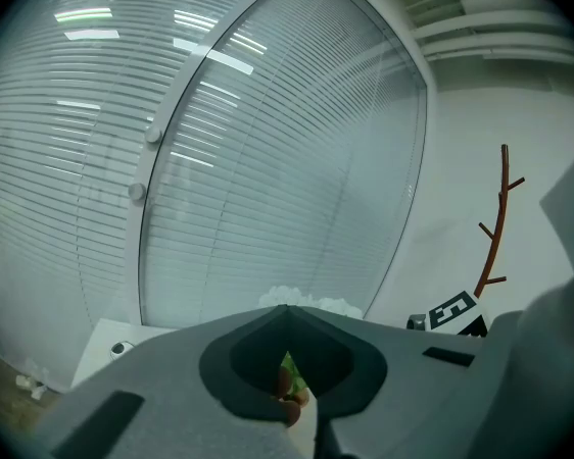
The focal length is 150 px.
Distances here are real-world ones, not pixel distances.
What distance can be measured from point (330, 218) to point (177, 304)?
1.647 ft

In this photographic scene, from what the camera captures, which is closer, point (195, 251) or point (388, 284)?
point (195, 251)

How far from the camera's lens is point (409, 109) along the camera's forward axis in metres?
0.601

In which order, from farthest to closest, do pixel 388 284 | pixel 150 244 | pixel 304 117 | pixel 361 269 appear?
1. pixel 388 284
2. pixel 361 269
3. pixel 304 117
4. pixel 150 244

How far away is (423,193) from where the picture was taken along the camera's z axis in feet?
2.403

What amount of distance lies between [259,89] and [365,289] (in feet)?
3.045

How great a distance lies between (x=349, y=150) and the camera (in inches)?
17.88

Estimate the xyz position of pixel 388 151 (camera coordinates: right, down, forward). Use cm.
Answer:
(44.6, -34.5, 56.5)

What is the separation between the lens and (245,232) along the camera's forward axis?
36.6cm

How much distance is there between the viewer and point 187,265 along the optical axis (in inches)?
12.49

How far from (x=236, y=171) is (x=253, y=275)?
0.270m

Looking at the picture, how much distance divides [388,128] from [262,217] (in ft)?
2.221

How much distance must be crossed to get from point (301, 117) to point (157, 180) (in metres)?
0.368

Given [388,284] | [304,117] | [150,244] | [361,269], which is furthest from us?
[388,284]

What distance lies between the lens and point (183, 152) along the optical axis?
25.7cm

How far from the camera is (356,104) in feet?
1.388

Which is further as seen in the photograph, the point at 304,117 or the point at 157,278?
the point at 304,117

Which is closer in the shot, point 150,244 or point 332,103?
point 150,244

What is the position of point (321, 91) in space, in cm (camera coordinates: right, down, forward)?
(9.8, -39.9, 35.0)

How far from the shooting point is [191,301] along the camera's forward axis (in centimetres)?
33.7

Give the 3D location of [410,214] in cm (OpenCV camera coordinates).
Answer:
(73.3, -9.0, 77.5)

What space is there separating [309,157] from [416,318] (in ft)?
1.338

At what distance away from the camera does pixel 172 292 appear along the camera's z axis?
1.015 feet
